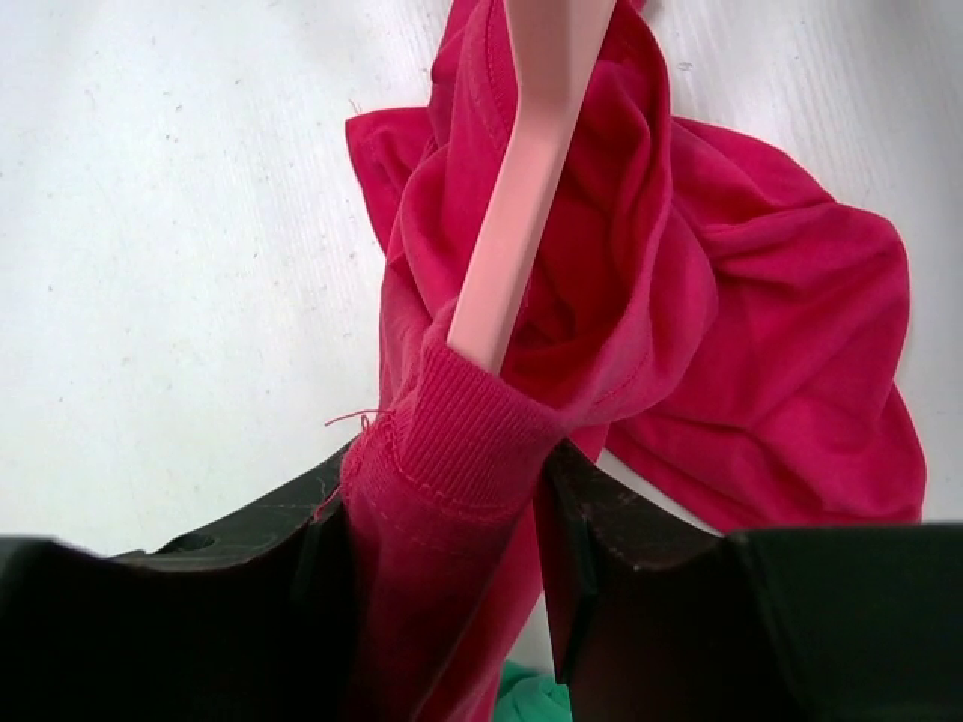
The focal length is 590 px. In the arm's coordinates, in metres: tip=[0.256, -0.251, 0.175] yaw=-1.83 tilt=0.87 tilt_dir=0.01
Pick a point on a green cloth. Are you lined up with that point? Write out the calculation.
Green cloth: pixel (530, 695)
Spot straight below the gripper: (571, 380)
Gap right in the picture ≈ -0.017 m
Gap up in the picture ≈ -0.162 m
Picture right, in the arm's axes = (cos(yaw), sin(yaw)) = (cos(-1.83), sin(-1.83)) = (-0.256, -0.967)
Picture up, in the arm's axes = (-sin(yaw), cos(yaw)) = (0.967, -0.256)
Move = gap right × picture right + gap up × picture up = -0.017 × (-0.256, -0.967) + (-0.162) × (0.967, -0.256) = (-0.152, 0.058) m
New position = tip + move = (0.256, -0.251) + (-0.152, 0.058) = (0.104, -0.193) m
Distance to move = √((-0.152)² + 0.058²) = 0.163 m
Lined up (within 0.02 m)? 0.163 ≥ 0.02, so no
